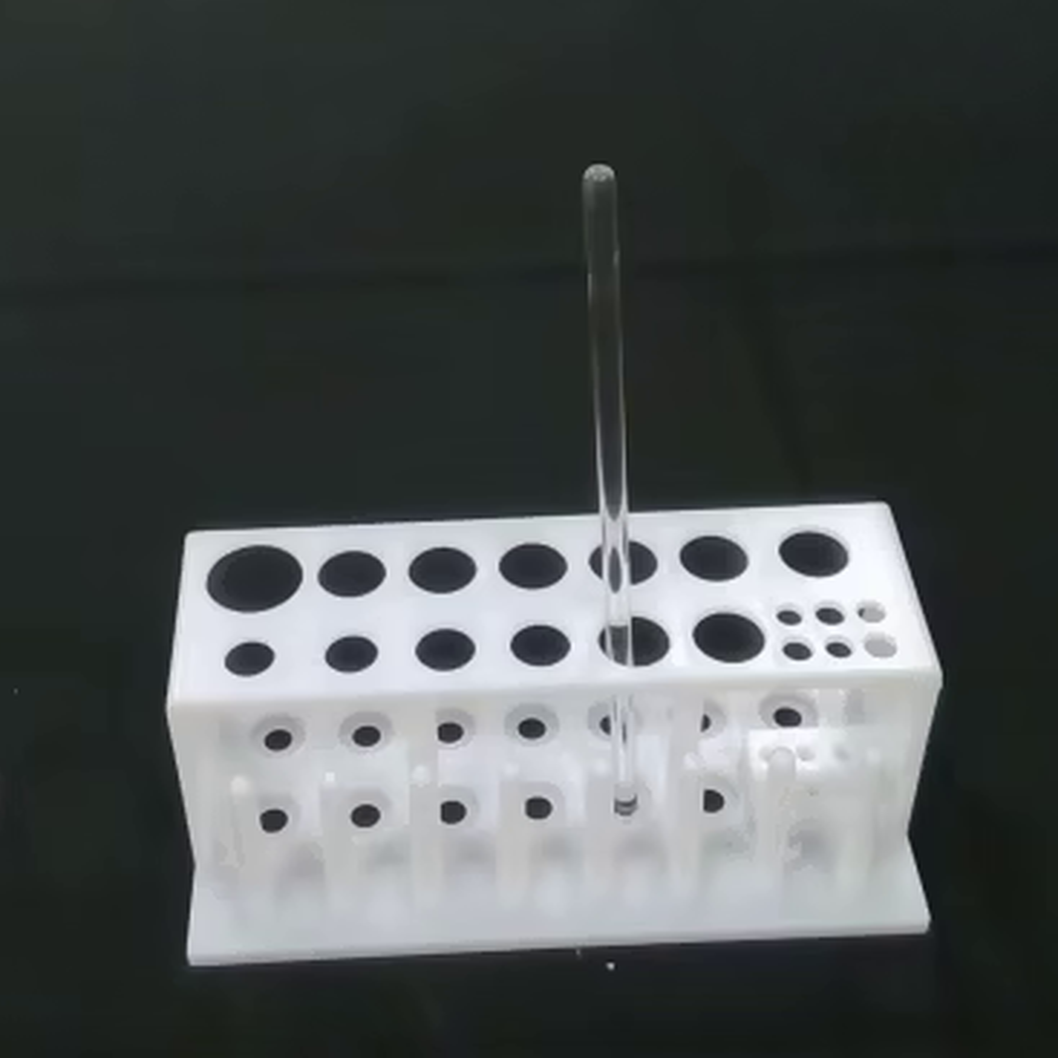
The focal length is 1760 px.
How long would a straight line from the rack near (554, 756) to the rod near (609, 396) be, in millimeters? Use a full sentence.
A straight line from the rack near (554, 756) to the rod near (609, 396) would be 135 mm long.
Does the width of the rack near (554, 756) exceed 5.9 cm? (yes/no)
Yes
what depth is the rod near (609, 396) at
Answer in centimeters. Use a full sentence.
The estimated depth of the rod near (609, 396) from the camera is 47.6 cm.
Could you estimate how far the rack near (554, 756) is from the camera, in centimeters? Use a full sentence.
The rack near (554, 756) appears at a camera distance of 54.9 cm.
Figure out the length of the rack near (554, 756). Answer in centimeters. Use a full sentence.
At full length, the rack near (554, 756) measures close to 22.6 cm.
